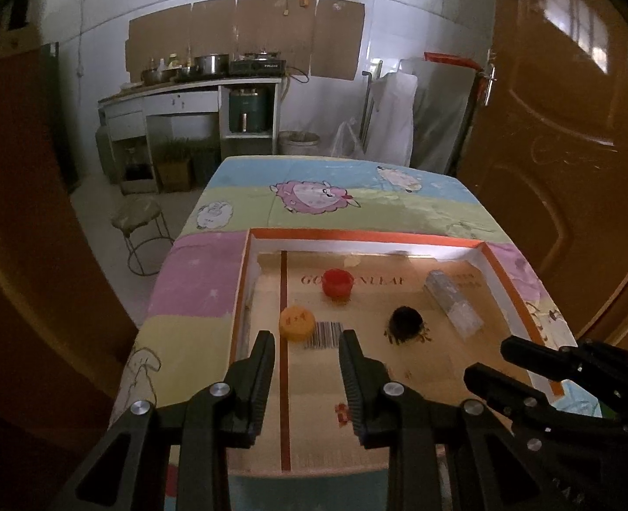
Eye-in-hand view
Prompt: Give me the range from the camera to the spot at x=378, y=323. (Unit: inches)
Response: roughly 9.1 in

Prompt: How far into the scene is the spot at x=341, y=290, counting from the camera in inches?
Response: roughly 9.7 in

Prompt: How far apart, point to point, are the spot at x=341, y=290 and the spot at x=378, y=323 in inches?
Response: roughly 1.8 in

Prompt: Distance of the spot at x=371, y=248 from the lens in inches?
Response: roughly 11.8 in

Prompt: Depth ordering question: the spot at x=493, y=429 in front of the spot at x=144, y=66 relative to the camera? (yes/no)
Response: yes

